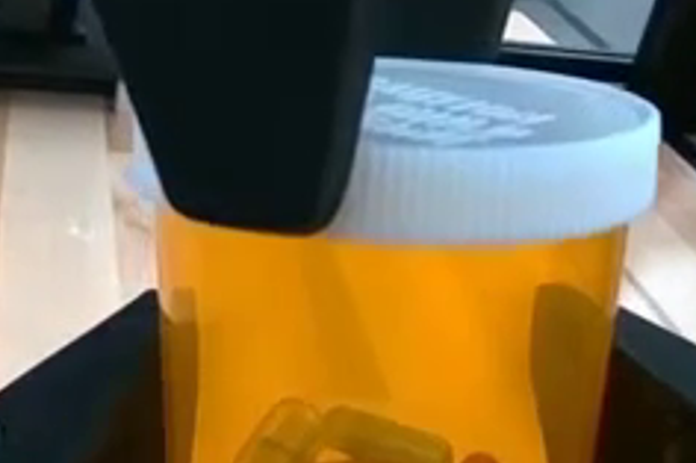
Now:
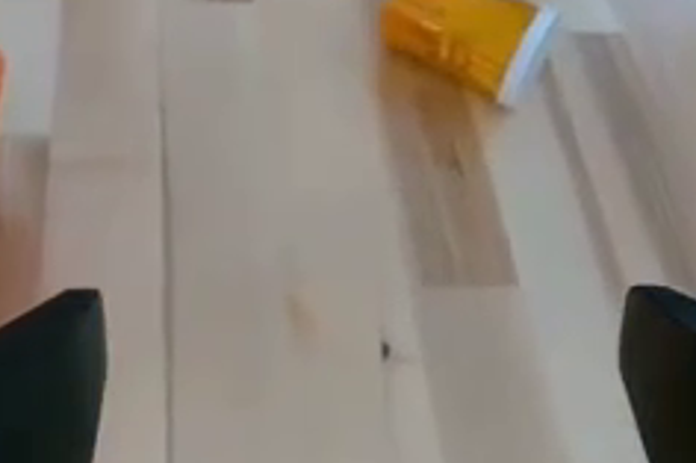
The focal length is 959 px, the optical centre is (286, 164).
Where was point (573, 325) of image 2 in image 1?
out of view
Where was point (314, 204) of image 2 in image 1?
out of view
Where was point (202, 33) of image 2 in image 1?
hidden
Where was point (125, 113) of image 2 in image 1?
out of view
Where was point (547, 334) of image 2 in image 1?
out of view
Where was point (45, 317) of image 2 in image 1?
on the gripper
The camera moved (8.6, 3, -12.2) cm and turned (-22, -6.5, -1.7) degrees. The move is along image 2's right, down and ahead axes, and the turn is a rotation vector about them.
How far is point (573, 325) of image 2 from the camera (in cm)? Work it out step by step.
Match in image 1: out of view, so can't triangulate
Estimated depth ≈ 35.5 cm
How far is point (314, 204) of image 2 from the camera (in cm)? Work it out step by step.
Match in image 1: out of view, so can't triangulate
Estimated depth ≈ 37.5 cm
